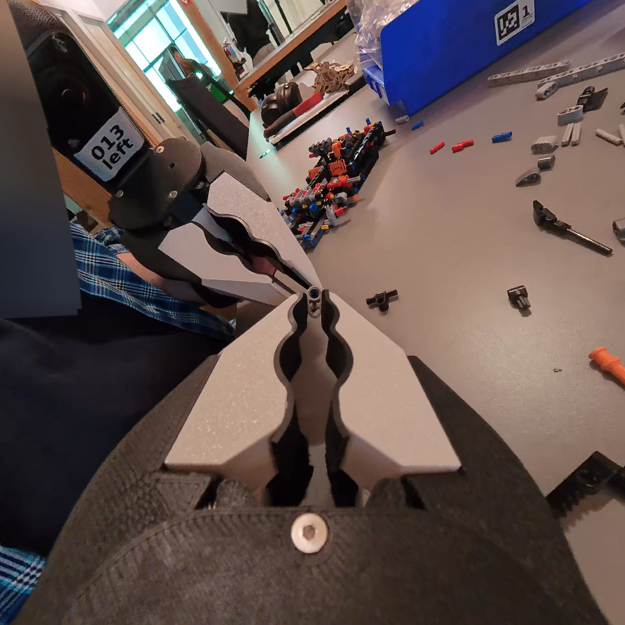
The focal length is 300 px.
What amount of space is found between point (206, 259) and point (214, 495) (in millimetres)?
140

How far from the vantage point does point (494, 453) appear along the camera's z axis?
65mm

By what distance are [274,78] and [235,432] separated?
2.113 meters

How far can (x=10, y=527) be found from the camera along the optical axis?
13.9cm

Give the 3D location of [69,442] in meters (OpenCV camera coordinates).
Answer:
(-0.140, 0.075, 0.169)

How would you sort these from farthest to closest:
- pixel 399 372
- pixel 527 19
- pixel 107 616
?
pixel 527 19, pixel 399 372, pixel 107 616

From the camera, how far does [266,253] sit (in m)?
0.179

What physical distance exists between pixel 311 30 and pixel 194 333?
1.844 meters

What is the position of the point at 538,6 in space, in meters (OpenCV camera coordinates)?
(0.254, -0.342, 0.354)

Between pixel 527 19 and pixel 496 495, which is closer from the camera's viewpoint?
pixel 496 495

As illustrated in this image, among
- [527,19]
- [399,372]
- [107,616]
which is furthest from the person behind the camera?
[527,19]

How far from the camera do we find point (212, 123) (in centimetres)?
99.9

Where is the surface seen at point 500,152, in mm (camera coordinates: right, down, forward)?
(164, -138, 269)

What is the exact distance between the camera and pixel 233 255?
0.558 ft

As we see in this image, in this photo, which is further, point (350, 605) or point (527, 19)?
point (527, 19)

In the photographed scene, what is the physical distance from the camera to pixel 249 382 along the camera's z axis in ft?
0.272

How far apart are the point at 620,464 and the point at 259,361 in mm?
139

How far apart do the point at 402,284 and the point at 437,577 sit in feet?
0.667

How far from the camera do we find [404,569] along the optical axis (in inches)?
1.72

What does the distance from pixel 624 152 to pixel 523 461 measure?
21.4 cm

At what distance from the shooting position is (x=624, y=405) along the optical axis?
0.120 m

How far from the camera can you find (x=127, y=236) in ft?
0.638

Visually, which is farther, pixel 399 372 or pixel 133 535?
pixel 399 372
